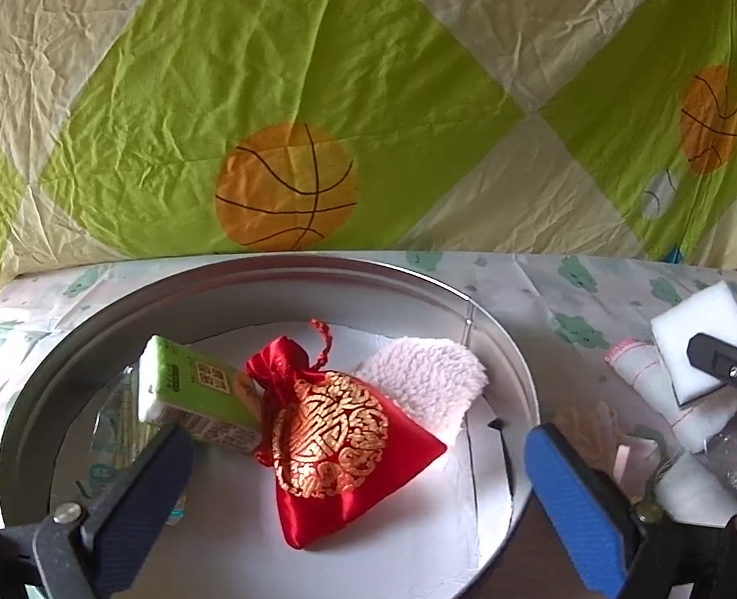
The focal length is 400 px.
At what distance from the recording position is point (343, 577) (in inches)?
5.69

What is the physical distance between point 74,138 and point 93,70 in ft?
0.256

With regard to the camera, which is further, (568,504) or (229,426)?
(229,426)

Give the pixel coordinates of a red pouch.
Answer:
(343, 443)

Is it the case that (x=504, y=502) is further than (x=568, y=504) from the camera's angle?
Yes

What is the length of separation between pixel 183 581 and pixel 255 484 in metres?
0.067

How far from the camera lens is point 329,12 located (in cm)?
28.8

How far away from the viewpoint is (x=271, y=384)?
0.218m

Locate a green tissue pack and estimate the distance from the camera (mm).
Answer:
[193,390], 178 mm

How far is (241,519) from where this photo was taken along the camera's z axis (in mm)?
168

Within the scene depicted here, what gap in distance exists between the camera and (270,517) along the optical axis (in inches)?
6.72

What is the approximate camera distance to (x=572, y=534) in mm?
75

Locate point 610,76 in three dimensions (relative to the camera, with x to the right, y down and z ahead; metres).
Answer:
(0.268, -0.248, 0.330)

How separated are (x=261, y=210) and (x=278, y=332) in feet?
0.501

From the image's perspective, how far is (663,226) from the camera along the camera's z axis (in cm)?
42.8

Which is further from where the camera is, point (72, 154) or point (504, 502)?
point (72, 154)

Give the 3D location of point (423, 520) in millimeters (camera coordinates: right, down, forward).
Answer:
(27, 106, 170)

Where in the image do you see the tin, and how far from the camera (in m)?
[43,390], 0.169 m

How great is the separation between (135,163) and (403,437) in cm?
37.3

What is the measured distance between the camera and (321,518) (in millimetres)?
158

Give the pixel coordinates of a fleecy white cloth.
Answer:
(428, 384)
